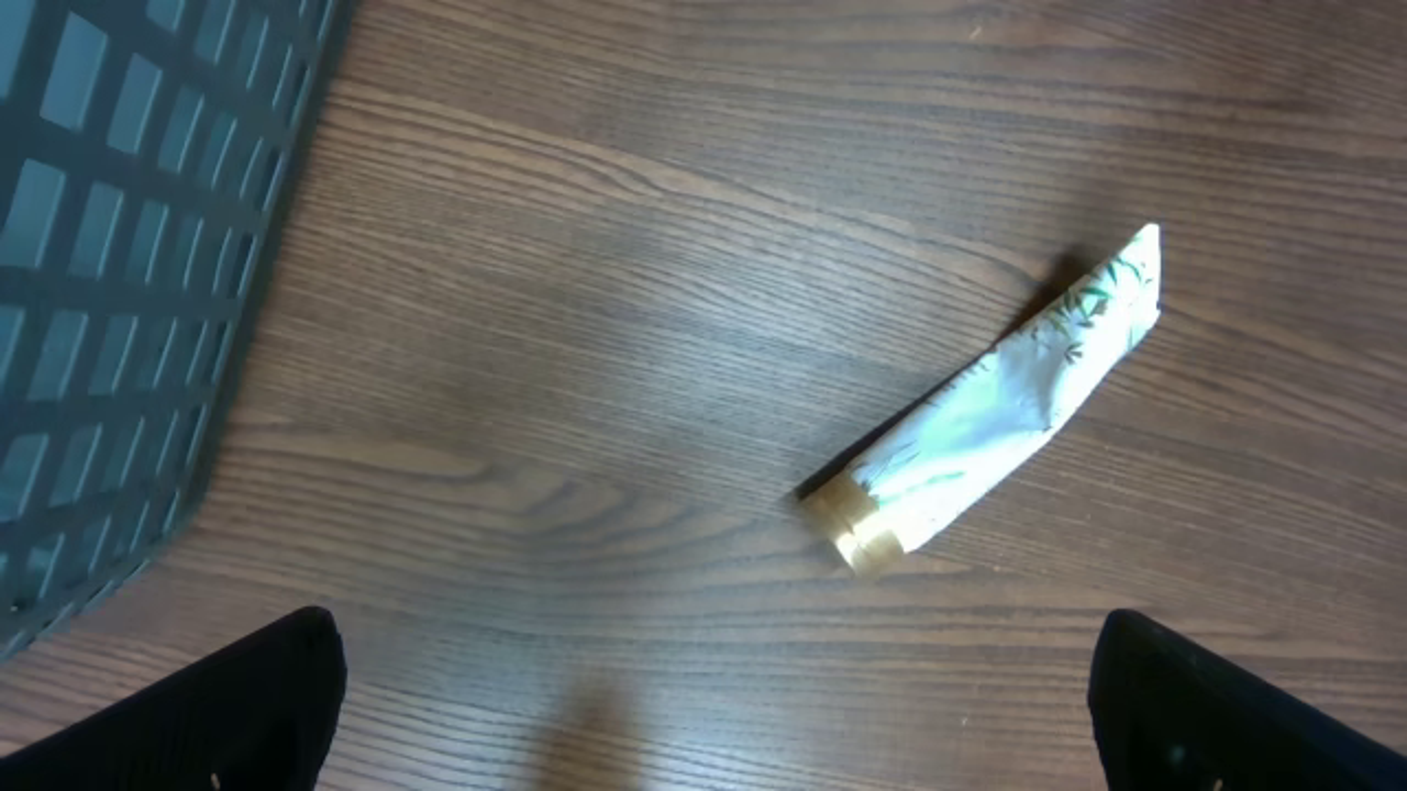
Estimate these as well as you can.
- In the actual world, the white tube seen at 999,409 is how far from the grey plastic basket seen at 163,91?
a) 34.1 cm b) 72.9 cm c) 156.0 cm d) 334.0 cm
- a)
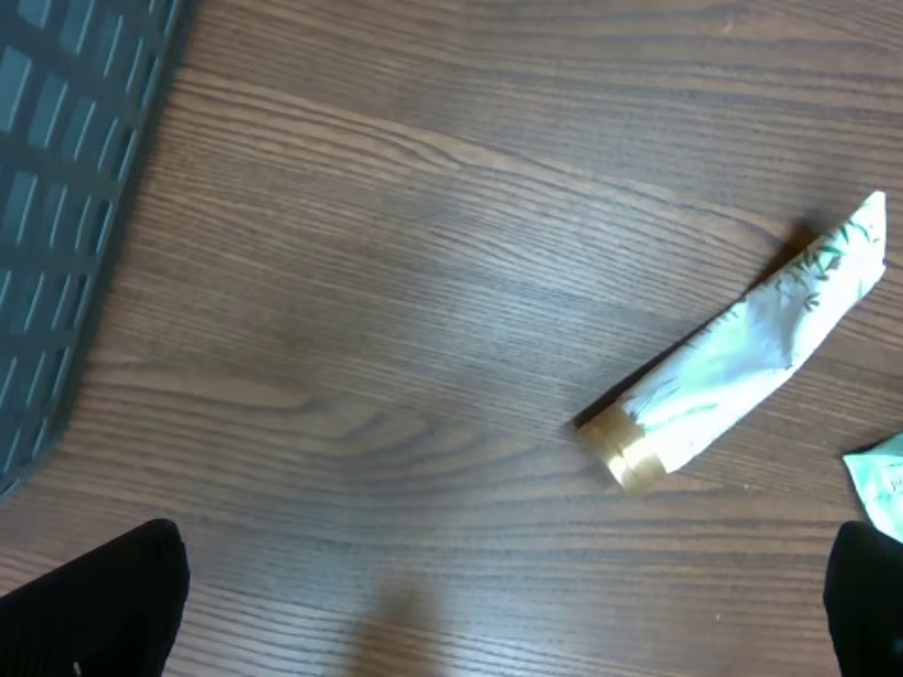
- In the actual world, the grey plastic basket seen at 32,78 is how far from the tube seen at 747,350?
a) 34.4 cm b) 55.0 cm
- a)
